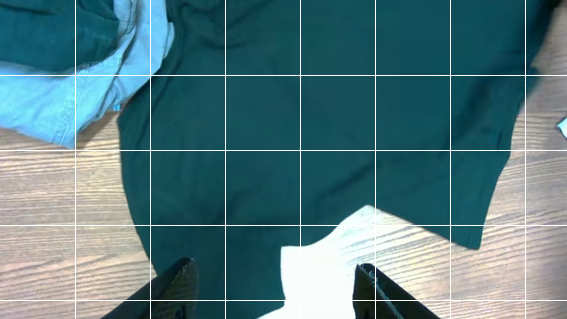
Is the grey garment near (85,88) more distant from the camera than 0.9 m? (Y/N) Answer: N
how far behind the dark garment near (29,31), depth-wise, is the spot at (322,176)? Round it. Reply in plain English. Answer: The gap is 0.15 m.
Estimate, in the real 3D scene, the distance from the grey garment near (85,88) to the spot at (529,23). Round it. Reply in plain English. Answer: Best guess: 0.69 m.
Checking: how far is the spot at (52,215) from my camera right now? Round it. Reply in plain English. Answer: Roughly 0.42 m.
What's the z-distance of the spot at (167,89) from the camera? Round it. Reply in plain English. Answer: Somewhere near 0.45 m.
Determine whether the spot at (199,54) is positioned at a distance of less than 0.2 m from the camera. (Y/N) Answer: N
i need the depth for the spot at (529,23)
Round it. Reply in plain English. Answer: Close to 0.53 m.
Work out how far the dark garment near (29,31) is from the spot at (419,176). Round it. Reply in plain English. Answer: Estimated: 0.53 m.
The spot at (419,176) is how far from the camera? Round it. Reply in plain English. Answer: Around 0.48 m.
